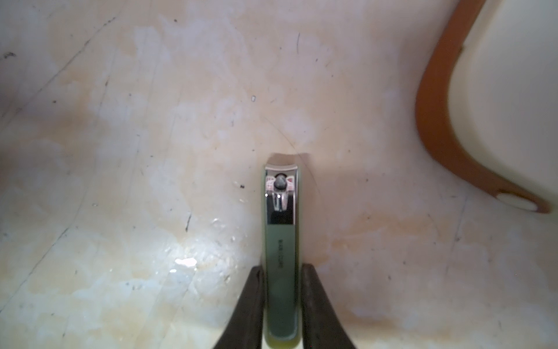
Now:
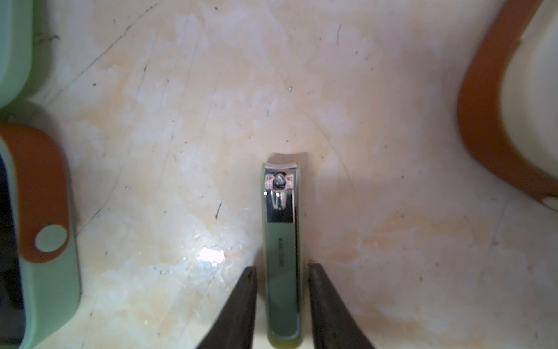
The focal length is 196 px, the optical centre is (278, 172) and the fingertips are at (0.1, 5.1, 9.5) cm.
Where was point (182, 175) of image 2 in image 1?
[149, 189]
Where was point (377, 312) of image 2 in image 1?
[349, 313]
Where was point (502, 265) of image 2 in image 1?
[465, 259]
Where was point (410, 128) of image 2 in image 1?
[371, 132]
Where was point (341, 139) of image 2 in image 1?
[305, 146]
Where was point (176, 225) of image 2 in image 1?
[146, 239]
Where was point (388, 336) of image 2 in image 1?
[361, 335]
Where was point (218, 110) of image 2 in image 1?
[182, 122]
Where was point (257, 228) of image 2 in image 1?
[229, 238]
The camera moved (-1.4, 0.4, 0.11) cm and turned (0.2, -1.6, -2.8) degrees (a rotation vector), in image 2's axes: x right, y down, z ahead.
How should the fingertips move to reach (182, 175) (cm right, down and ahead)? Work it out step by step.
In image 1: (149, 189)
Lens distortion: small
Without the rotation = (149, 189) rotated by (-0.2, 1.6, 2.8) degrees = (156, 183)
Shift in x = 156 − 182 = -26 px
Pixels from centre = 156 − 278 = -122 px
Depth = (focal length × move right − pixels from centre × move ahead) ÷ shift = (196 × (-1.4) − (-122) × 0.11) ÷ (-26) = (-274.4 − (-13.42)) ÷ (-26) = -260.98 ÷ (-26) = 10.0 cm
Right of the camera = (x − centre x) × depth ÷ focal length = (182 − 278) × 10.0 ÷ 196 = -4.9 cm
Down from the camera = (y − centre y) × depth ÷ focal length = (175 − 172) × 10.0 ÷ 196 = 0.2 cm
Offset = (right, down, depth) − fingertips = (-4.9, 0.2, 10.0) − (0.1, 5.1, 9.5) = (-5.0, -4.9, 0.5) cm
Would the fingertips close on that exact spot? no
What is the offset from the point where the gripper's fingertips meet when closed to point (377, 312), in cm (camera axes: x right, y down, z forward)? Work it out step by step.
In image 1: (349, 313)
Lens distortion: small
Without the rotation = (349, 313) rotated by (-0.2, 1.6, 2.8) degrees = (348, 319)
Shift in x = 348 − 377 = -29 px
Pixels from centre = 348 − 278 = 70 px
Depth = (focal length × move right − pixels from centre × move ahead) ÷ shift = (196 × (-1.4) − 70 × 0.11) ÷ (-29) = (-274.4 − 7.7) ÷ (-29) = -282.1 ÷ (-29) = 9.7 cm
Right of the camera ≈ 4.9 cm
Down from the camera ≈ 6.5 cm
Offset = (right, down, depth) − fingertips = (4.9, 6.5, 9.7) − (0.1, 5.1, 9.5) = (4.8, 1.4, 0.2) cm
Would the fingertips close on that exact spot? maybe
